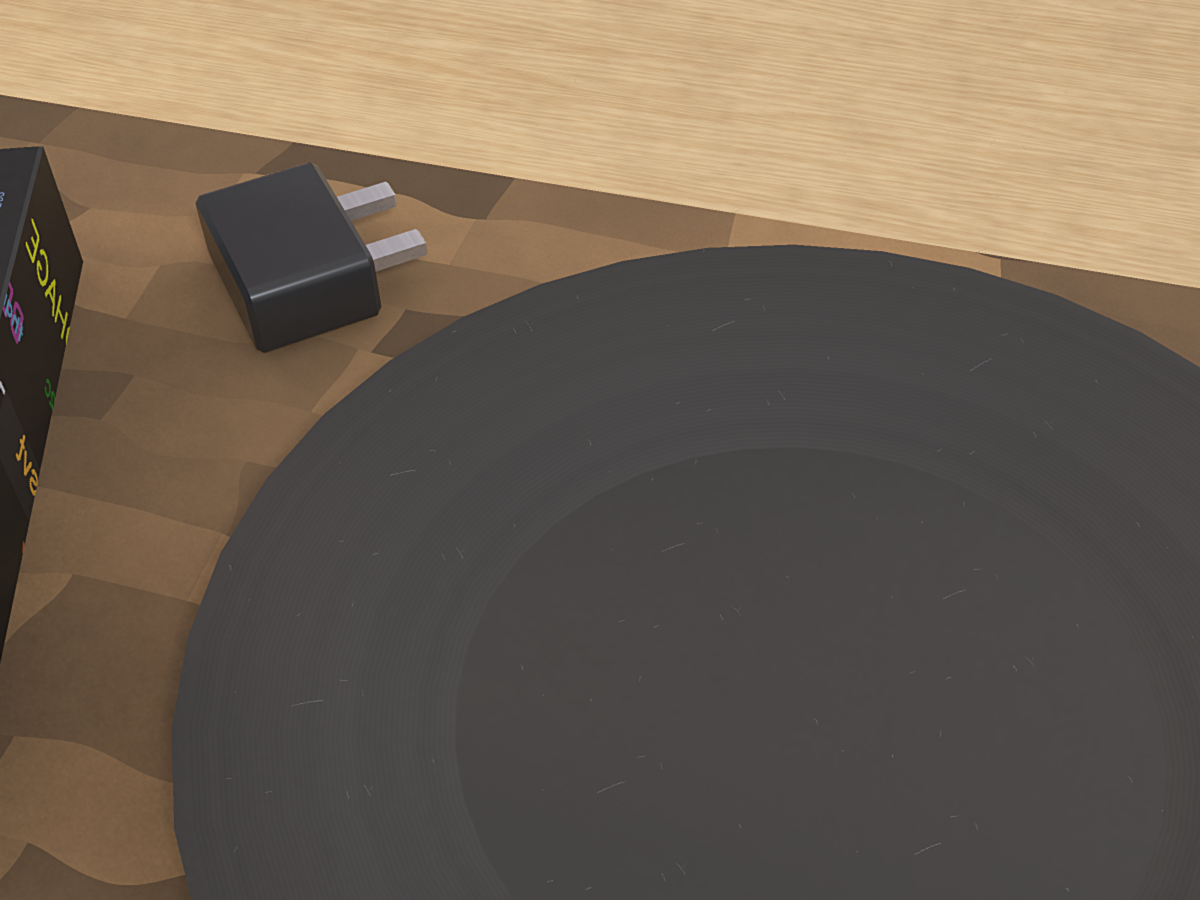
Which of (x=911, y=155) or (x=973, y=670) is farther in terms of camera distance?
(x=911, y=155)

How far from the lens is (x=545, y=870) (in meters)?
0.293

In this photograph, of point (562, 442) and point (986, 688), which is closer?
point (986, 688)

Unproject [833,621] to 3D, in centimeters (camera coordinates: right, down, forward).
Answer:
(4.9, 3.6, 33.0)

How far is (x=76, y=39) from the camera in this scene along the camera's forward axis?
1585mm

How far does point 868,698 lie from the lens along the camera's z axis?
1.039ft

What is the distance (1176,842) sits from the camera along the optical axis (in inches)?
11.52

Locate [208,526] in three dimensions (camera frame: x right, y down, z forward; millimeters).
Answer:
(-89, 17, 356)

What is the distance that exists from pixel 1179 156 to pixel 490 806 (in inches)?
50.57

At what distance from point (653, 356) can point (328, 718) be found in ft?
0.389

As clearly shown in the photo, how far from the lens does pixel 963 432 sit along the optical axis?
0.360 m

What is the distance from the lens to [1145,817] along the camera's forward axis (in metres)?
0.297

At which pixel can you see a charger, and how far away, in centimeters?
(299,253), 38.7 centimeters

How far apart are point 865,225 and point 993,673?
1080 mm

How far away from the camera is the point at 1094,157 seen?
1419 mm

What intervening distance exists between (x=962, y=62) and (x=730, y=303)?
123.7 cm

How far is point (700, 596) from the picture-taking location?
335 mm

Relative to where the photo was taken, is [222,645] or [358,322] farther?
[358,322]
